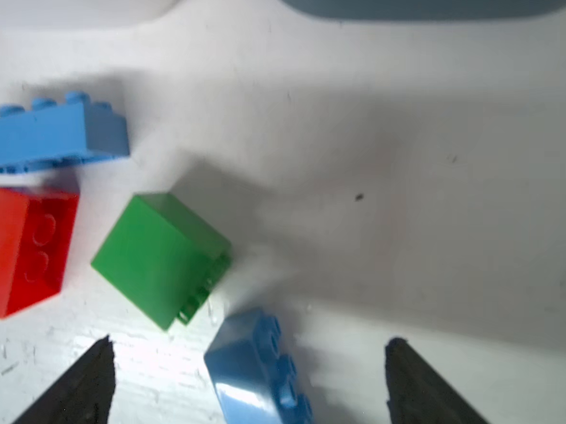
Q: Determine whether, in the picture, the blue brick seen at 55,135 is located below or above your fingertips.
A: The blue brick seen at 55,135 appears above the fingertips in the picture.
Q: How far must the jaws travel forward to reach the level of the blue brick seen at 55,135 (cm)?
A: It's 6.0 centimeters.
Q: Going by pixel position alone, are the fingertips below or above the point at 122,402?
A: The fingertips appear above the point at 122,402 in the picture.
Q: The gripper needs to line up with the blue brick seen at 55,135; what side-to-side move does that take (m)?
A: 0.077 meters to the left to line up with the blue brick seen at 55,135.
